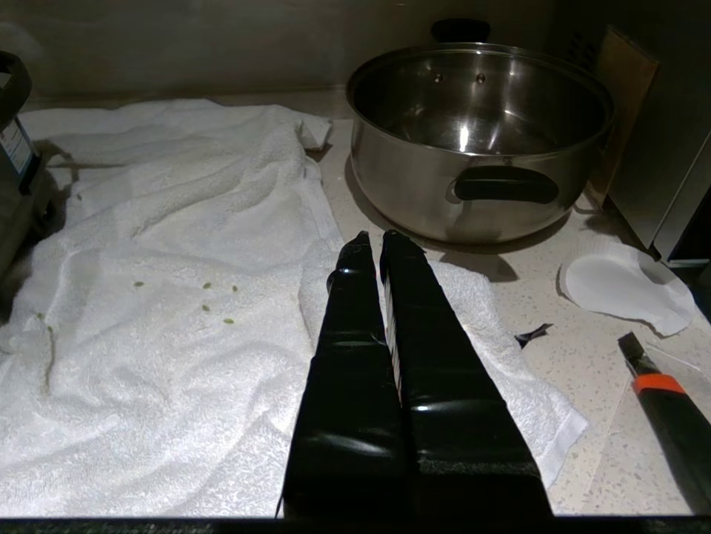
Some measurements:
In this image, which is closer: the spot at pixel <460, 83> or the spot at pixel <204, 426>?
That's the spot at pixel <204, 426>.
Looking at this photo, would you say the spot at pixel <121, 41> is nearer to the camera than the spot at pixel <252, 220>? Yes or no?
no
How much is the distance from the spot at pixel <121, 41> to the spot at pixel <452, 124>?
I'd say 43.5 cm.
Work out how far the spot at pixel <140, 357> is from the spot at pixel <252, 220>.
About 16.4 cm, straight-line.
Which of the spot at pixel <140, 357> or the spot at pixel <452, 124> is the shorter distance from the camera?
That's the spot at pixel <140, 357>.
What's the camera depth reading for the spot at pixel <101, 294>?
Close to 39.9 cm.
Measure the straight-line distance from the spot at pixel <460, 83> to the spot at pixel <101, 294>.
Estimated: 41.4 cm.
